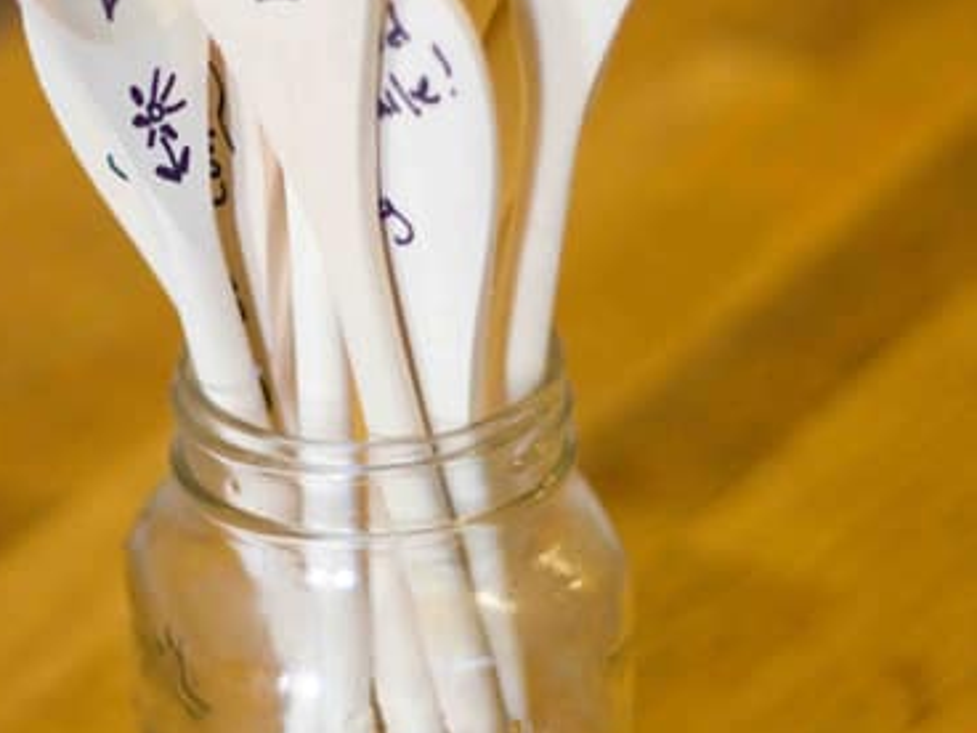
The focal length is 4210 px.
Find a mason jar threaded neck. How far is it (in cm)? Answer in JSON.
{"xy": [367, 466], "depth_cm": 67.3}
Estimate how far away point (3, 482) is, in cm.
93.9
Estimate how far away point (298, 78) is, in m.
0.64
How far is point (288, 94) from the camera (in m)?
0.64
